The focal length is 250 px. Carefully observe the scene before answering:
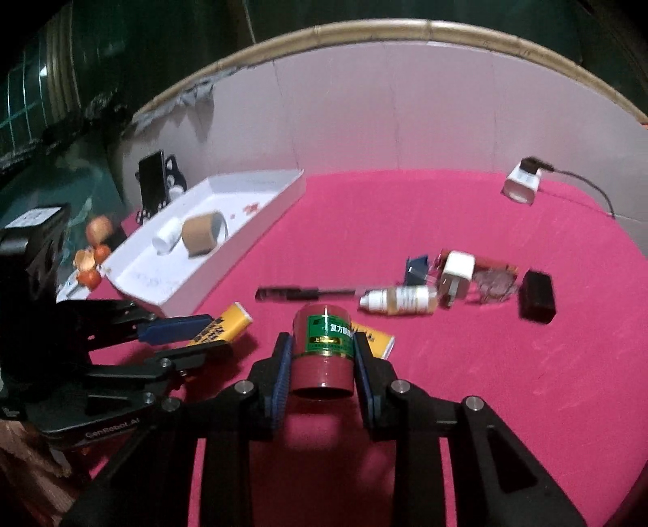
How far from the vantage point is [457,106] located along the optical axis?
0.31m

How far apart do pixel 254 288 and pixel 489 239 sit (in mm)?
269

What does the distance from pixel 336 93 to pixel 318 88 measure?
0.114 ft

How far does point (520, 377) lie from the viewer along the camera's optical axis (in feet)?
0.41

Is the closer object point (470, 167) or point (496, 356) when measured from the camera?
point (496, 356)

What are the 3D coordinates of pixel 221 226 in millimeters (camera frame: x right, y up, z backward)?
(-139, 67, -324)

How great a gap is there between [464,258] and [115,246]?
2.074 ft

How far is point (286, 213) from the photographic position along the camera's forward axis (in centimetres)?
36.5

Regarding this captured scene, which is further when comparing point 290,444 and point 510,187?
point 510,187

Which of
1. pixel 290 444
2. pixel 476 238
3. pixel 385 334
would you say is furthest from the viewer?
pixel 476 238

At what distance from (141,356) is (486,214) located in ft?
1.48

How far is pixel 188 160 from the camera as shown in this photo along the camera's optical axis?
19.39 inches

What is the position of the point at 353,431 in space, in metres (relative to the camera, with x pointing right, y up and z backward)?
(0.021, -0.099, -0.134)

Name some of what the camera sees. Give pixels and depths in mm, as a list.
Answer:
- white plug (455,271): 181 mm
- red jar (322,348): 101 mm
- tray (280,202): 338 mm

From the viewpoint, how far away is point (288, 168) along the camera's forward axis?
0.47 meters

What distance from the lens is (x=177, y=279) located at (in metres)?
0.29

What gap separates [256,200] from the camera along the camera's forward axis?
42.2cm

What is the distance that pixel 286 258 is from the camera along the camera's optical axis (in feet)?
0.92
